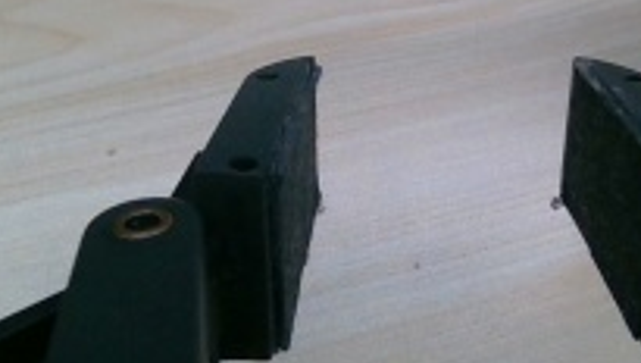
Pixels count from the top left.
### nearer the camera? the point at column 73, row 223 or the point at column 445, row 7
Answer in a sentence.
From the camera's viewpoint, the closer of the point at column 73, row 223 and the point at column 445, row 7 is the point at column 73, row 223.

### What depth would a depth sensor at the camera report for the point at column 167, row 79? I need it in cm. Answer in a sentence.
The camera sees the point at column 167, row 79 at a depth of 18.8 centimeters.

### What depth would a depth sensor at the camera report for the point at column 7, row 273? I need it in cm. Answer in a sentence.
The camera is separated from the point at column 7, row 273 by 15.7 centimeters.

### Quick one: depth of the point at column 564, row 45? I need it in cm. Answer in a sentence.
The camera sees the point at column 564, row 45 at a depth of 20.5 centimeters.

